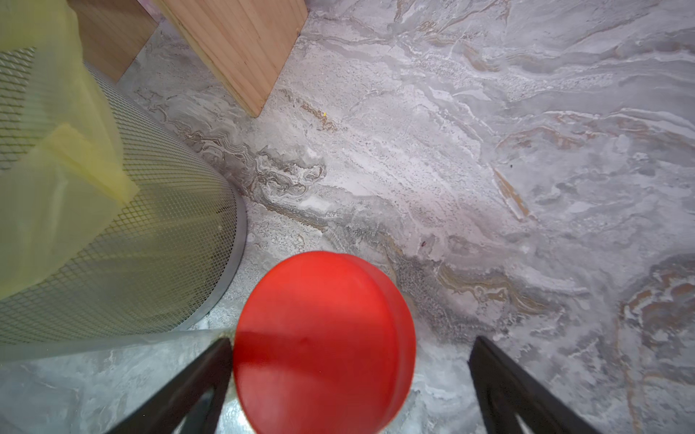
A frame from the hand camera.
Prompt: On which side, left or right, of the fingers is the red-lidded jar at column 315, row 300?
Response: The red-lidded jar at column 315, row 300 lies to the gripper's left.

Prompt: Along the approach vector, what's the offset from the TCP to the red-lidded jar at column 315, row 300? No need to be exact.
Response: Moving straight along its axis, the tool tip reaches the level of the red-lidded jar at column 315, row 300 after 6 millimeters.

